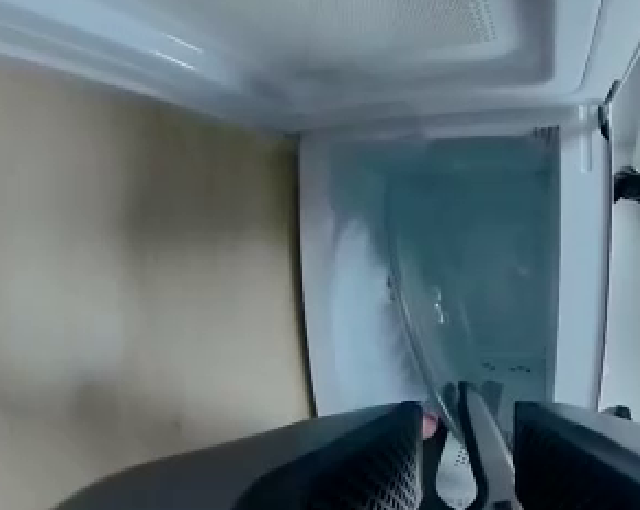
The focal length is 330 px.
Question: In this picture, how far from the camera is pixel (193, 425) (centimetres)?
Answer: 23.1 cm

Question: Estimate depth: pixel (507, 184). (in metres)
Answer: 0.406 m

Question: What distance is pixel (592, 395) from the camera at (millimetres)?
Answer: 168 mm

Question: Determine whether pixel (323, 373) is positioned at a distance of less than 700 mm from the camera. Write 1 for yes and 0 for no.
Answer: 1

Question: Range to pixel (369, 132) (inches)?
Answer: 9.9 in

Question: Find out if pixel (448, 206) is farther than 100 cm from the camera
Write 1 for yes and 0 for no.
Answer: 0

